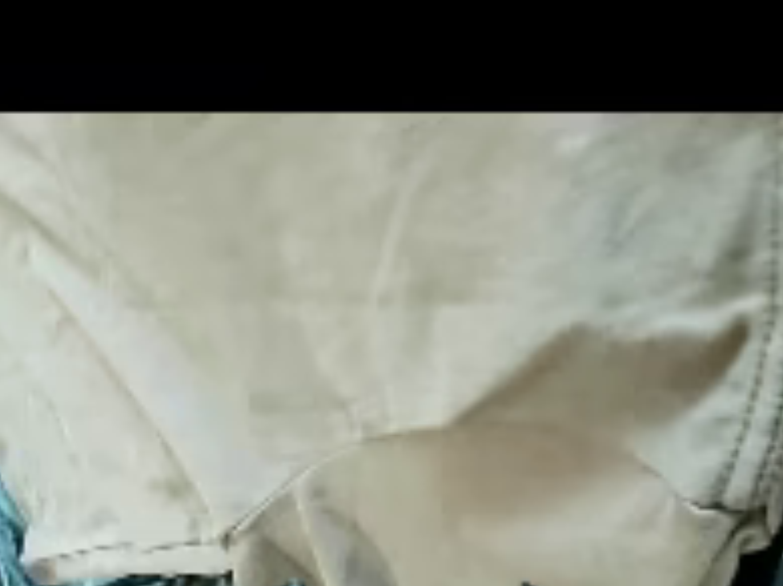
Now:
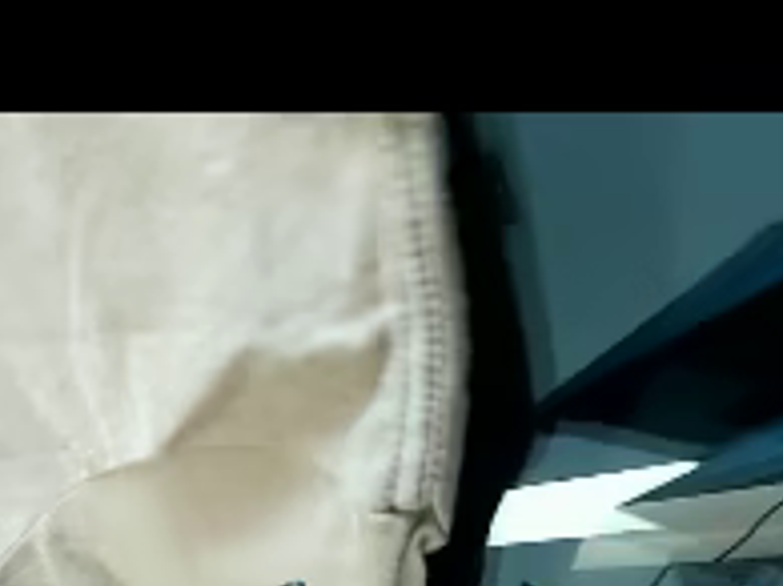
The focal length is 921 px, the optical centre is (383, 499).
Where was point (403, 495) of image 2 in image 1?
[734, 492]
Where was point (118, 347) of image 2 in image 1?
[425, 315]
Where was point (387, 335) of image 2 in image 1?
[745, 327]
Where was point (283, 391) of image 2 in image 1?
[606, 374]
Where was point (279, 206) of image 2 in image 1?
[639, 187]
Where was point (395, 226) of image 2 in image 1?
[779, 214]
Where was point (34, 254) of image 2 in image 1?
[351, 219]
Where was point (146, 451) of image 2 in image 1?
[436, 420]
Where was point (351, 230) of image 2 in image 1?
[722, 216]
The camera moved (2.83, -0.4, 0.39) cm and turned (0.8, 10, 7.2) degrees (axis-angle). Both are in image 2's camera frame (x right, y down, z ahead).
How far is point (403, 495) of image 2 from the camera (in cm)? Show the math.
Same point in image 1: (734, 492)
Lens distortion: small
Corrected for the turn = (734, 492) rotated by (-0.8, -10, -7.2) degrees = (557, 473)
Parallax in x = 557 - 403 = 154 px
Pixels from centre = 557 - 383 = 174 px
Depth = (focal length × move right - pixels from centre × move ahead) / parallax = (921 × 2.83 - 174 × 0.39) / 154 = (2606.43 - 67.86) / 154 = 2538.57 / 154 = 16.5 cm
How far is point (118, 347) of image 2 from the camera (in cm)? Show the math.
Same point in image 1: (425, 315)
Lens distortion: small
Corrected for the turn = (425, 315) rotated by (-0.8, -10, -7.2) degrees = (241, 333)
Parallax in x = 241 - 118 = 123 px
Pixels from centre = 241 - 383 = -142 px
Depth = (focal length × move right - pixels from centre × move ahead) / parallax = (921 × 2.83 - (-142) × 0.39) / 123 = (2606.43 - (-55.38)) / 123 = 2661.81 / 123 = 21.6 cm
